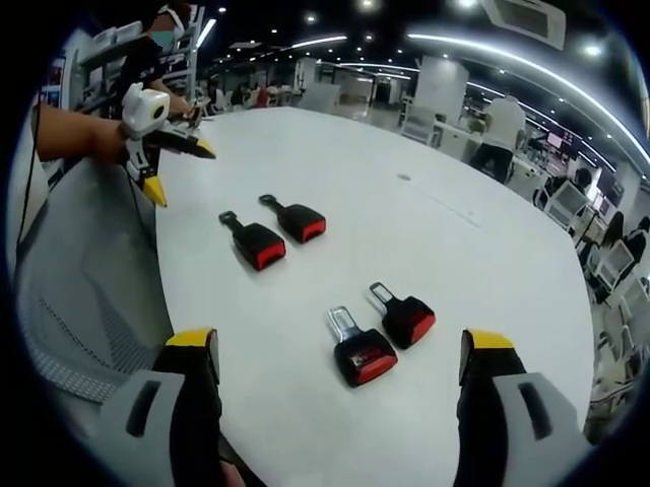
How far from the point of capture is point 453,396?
174 mm

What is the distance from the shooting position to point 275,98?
3.699 meters

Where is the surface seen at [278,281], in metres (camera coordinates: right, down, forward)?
(-0.070, 0.052, 0.281)

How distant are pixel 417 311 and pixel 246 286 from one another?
0.712 ft

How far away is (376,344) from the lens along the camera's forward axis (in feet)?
0.646

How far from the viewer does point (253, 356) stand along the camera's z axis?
0.195 m

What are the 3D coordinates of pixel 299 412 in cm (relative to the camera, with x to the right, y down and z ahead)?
(-3.0, 16.2, 15.7)

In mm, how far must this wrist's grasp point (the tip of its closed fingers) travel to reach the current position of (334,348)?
93

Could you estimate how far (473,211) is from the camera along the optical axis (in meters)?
0.579

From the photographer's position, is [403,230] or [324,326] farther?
[403,230]

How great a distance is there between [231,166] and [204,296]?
17.83 inches

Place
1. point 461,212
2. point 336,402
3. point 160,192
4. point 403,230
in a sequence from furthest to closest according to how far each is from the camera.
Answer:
point 461,212
point 403,230
point 160,192
point 336,402

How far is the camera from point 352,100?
16.293ft

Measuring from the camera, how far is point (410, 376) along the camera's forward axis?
0.196m

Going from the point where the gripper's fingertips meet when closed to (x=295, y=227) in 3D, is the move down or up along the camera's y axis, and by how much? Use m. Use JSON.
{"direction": "up", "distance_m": 0.086}

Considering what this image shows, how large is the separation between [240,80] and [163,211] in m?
5.425

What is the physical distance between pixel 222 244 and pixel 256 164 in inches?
13.79

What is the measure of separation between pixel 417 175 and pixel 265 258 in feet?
2.163

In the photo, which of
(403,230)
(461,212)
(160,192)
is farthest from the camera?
(461,212)

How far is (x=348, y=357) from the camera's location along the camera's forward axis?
0.187 meters

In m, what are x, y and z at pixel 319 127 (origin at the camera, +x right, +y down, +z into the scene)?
(-0.062, -0.634, 1.062)

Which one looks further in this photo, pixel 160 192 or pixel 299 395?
pixel 160 192

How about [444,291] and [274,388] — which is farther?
[444,291]

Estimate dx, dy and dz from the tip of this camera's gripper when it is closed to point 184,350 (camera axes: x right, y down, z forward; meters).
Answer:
(-0.074, -0.011, -0.050)

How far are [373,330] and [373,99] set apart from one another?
6.389 meters

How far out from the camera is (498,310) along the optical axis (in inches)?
10.98

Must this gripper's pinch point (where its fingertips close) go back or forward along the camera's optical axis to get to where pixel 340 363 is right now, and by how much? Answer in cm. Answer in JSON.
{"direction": "forward", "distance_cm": 6.8}
